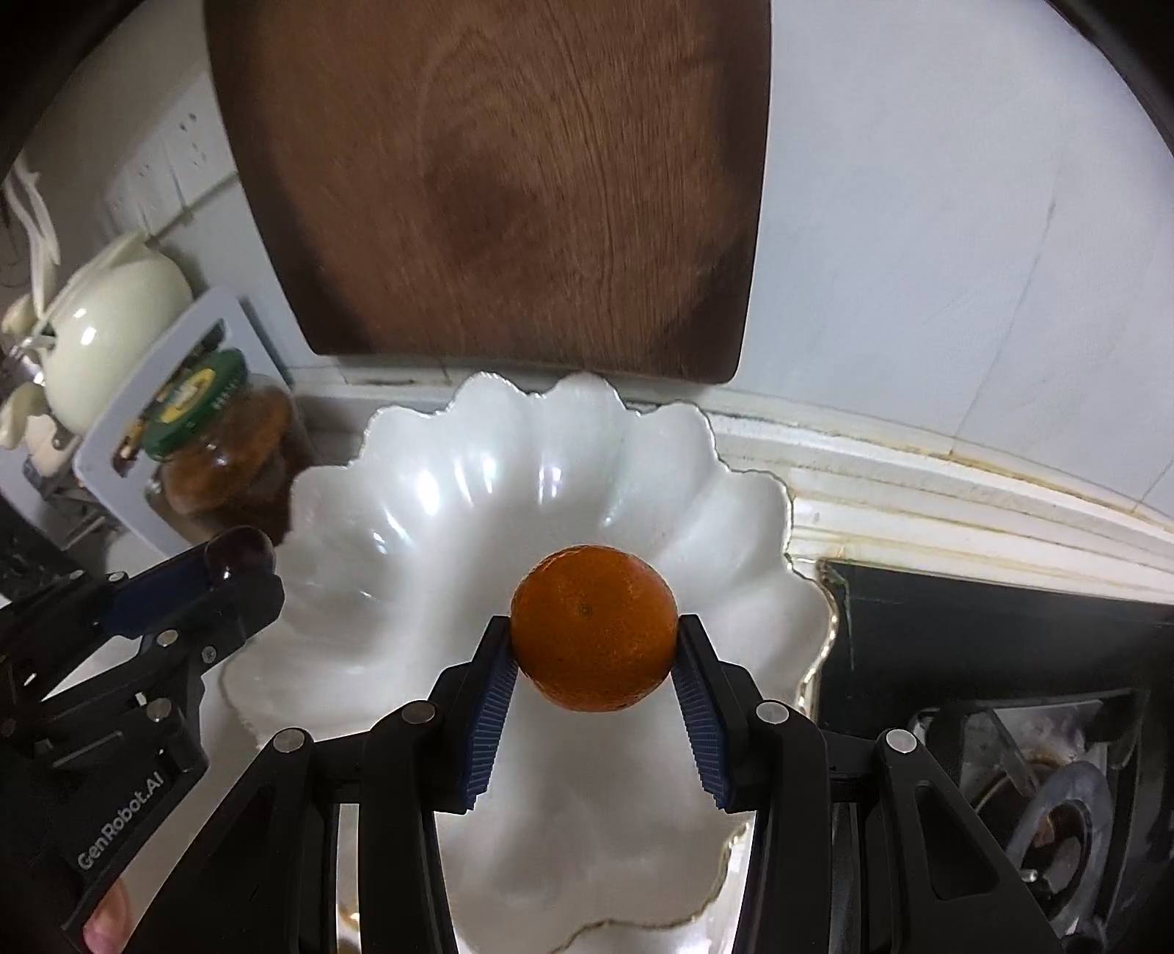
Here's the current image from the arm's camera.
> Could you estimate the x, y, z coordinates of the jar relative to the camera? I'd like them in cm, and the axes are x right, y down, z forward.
(-19.5, -3.7, 18.0)
